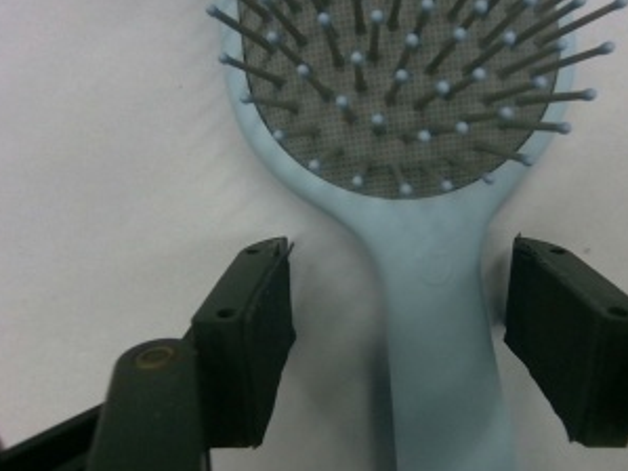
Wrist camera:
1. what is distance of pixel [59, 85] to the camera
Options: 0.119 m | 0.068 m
0.119 m
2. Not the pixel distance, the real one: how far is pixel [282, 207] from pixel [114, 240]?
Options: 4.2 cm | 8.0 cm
4.2 cm
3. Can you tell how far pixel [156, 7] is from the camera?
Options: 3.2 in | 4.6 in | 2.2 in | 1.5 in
4.6 in
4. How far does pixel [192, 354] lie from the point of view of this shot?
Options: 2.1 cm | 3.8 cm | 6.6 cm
6.6 cm
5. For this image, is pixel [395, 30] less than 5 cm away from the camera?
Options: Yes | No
No
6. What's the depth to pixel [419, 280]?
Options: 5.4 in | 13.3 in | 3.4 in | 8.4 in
3.4 in
